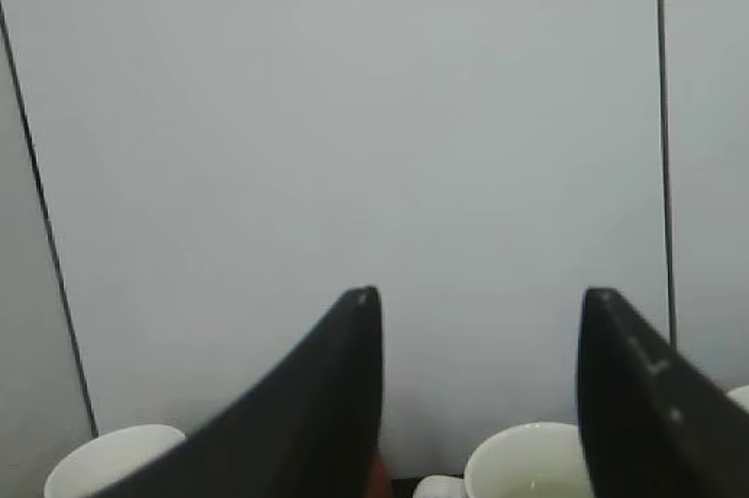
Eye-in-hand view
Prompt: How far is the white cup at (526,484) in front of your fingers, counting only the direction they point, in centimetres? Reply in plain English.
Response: Looking down the gripper's axis, the fingertips are behind the white cup at (526,484) by 20.0 cm.

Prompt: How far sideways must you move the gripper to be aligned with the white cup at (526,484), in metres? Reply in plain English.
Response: To be in line with the white cup at (526,484), the fingertips should slide 0.032 m right.

